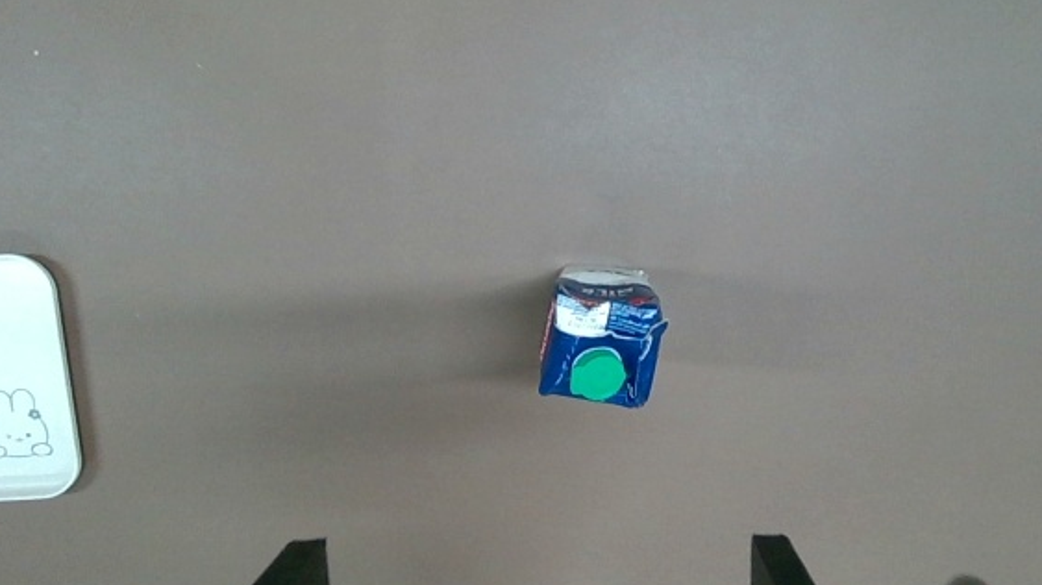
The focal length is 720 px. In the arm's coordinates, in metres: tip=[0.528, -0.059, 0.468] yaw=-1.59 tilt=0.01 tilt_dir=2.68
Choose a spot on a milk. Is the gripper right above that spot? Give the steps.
Milk: pixel (604, 339)
Where the gripper would land: (567, 331)
Error right in the picture ≈ 0.022 m
Error up in the picture ≈ -0.007 m
Picture right, in the arm's axes = (cos(yaw), sin(yaw)) = (cos(-1.59), sin(-1.59)) = (-0.019, -1.000)
Picture up, in the arm's axes = (-sin(yaw), cos(yaw)) = (1.000, -0.019)
Move = error right × picture right + error up × picture up = 0.022 × (-0.019, -1.000) + (-0.007) × (1.000, -0.019) = (-0.007, -0.022) m
Goal = tip + move = (0.528, -0.059) + (-0.007, -0.022) = (0.521, -0.081) m
Length of the move = √((-0.007)² + (-0.022)²) = 0.023 m
Lined up (within 0.02 m)? 0.023 ≥ 0.02, so no
